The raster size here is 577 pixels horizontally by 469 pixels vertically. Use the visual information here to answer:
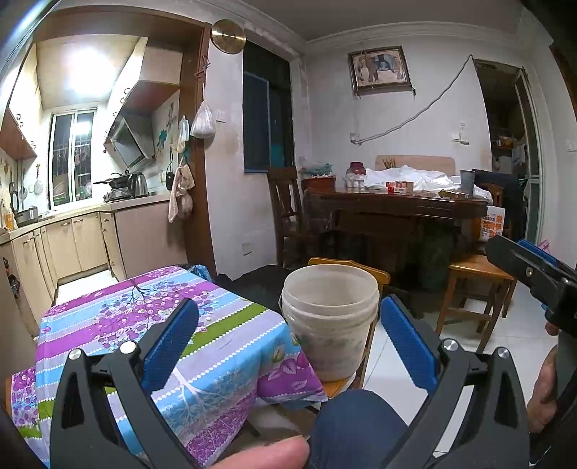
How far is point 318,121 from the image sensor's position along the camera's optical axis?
2.124 m

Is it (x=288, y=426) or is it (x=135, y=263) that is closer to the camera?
(x=288, y=426)

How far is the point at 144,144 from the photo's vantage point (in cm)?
158.9

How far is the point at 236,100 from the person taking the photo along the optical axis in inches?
54.10

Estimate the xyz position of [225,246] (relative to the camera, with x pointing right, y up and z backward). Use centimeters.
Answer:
(-45.1, -5.8, -148.9)

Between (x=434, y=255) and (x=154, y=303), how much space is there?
62.07 inches

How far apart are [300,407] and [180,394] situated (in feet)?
1.253

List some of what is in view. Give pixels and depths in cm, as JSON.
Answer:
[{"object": "worn white plastic bucket", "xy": [330, 318], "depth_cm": 42.3}]

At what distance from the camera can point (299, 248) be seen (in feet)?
6.975

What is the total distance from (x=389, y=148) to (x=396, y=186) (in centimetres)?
108.7

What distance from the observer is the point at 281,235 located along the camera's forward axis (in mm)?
1886

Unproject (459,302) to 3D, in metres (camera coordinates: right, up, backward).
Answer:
(1.199, -0.452, -1.174)

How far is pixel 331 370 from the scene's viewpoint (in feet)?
1.575

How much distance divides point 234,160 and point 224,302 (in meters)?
1.209

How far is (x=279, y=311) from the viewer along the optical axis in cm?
104.7

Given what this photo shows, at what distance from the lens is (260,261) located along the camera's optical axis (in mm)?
1810

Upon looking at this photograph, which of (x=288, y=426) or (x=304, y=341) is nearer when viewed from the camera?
(x=304, y=341)

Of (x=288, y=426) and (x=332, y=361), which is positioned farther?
(x=288, y=426)
